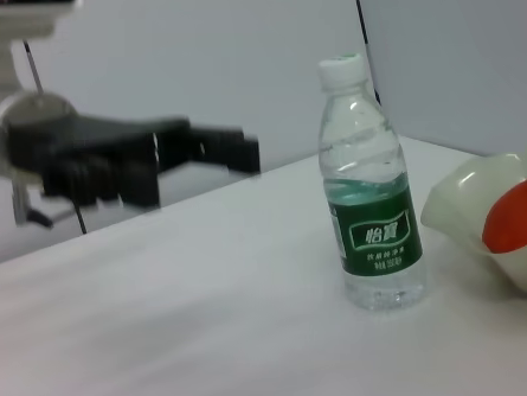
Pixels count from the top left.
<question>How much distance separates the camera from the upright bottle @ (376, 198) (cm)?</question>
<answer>Approx. 48.1 centimeters</answer>
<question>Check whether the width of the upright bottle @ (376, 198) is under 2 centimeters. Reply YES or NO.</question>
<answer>NO</answer>
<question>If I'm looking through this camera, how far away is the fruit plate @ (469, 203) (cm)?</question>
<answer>Approx. 56.5 centimeters</answer>
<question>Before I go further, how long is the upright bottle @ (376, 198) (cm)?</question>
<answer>Approx. 17.7 centimeters</answer>
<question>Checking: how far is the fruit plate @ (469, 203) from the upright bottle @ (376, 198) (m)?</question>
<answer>Approx. 0.118 meters</answer>
